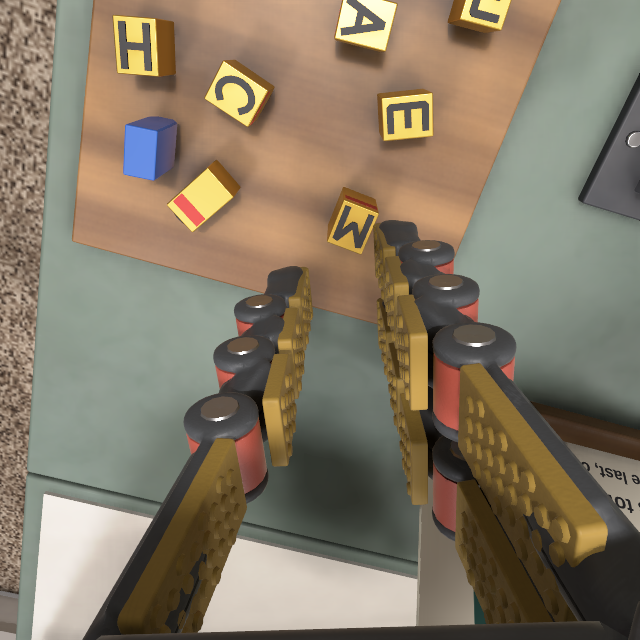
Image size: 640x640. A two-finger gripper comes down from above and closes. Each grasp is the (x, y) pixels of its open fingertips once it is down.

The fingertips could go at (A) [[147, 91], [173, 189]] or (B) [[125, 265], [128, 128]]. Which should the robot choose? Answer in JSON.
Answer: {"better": "A", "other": "finger_hits_object"}

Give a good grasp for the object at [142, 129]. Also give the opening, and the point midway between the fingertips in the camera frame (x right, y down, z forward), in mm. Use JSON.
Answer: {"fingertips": [[121, 134], [198, 151]], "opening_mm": 37, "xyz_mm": [-76, -84, 264]}

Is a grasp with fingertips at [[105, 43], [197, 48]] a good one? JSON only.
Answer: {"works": true}

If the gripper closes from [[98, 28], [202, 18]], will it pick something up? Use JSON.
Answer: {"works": true}

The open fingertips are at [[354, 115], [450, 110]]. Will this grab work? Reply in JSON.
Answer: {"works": true}

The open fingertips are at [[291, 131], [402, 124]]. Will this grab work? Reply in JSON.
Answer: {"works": false, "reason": "finger_hits_object"}

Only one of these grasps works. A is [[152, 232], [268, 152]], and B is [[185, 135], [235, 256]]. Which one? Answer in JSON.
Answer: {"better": "A", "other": "blocked"}

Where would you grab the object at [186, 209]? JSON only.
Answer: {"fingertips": [[169, 221], [247, 162]]}

